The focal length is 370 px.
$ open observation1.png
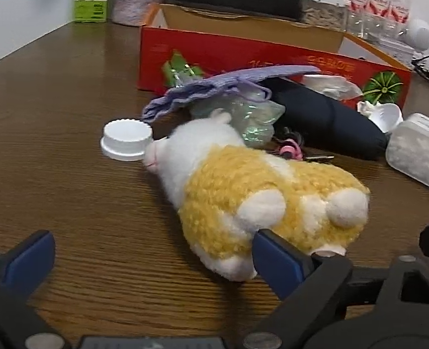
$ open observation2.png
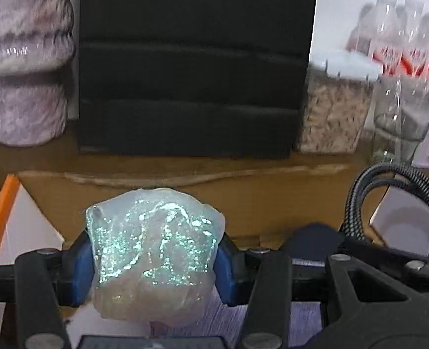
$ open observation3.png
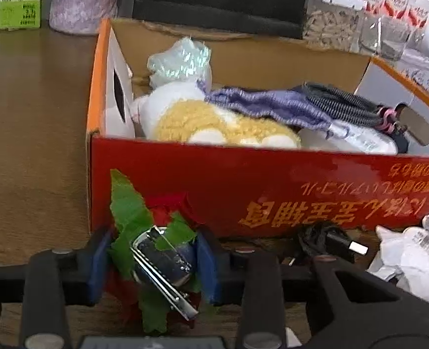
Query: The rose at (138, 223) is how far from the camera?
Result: I'd estimate 0.141 meters.
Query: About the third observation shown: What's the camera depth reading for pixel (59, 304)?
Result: Maybe 0.071 meters.
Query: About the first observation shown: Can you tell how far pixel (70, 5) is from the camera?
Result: Looks like 0.798 meters.
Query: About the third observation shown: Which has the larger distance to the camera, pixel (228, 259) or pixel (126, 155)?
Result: I think pixel (126, 155).
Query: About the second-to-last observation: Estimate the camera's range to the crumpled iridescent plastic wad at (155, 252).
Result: Close to 0.126 meters.
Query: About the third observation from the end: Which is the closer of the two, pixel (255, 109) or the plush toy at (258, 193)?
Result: It looks like the plush toy at (258, 193) is nearer.
